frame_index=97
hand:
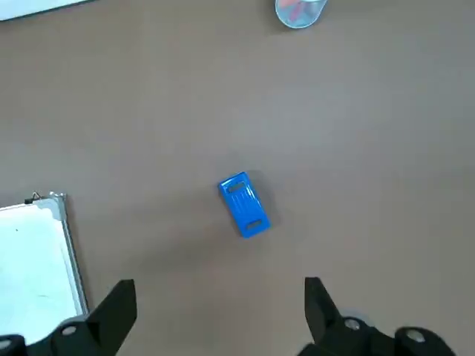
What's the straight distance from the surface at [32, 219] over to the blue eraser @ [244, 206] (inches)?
Roughly 15.7 inches.
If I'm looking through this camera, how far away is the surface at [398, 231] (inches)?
It's about 20.2 inches away.
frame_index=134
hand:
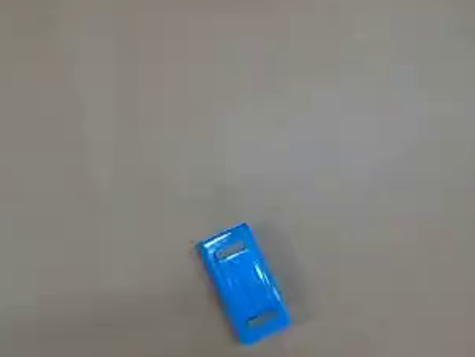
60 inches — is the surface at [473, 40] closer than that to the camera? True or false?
true
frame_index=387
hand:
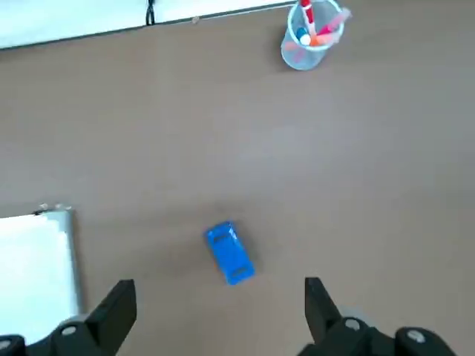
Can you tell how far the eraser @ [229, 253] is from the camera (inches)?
The depth is 20.7 inches.
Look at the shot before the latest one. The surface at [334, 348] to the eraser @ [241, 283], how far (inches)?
My estimate is 4.7 inches.
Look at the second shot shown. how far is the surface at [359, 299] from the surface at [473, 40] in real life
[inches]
About 11.5 inches apart.
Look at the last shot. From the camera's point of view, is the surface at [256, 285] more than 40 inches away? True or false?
false
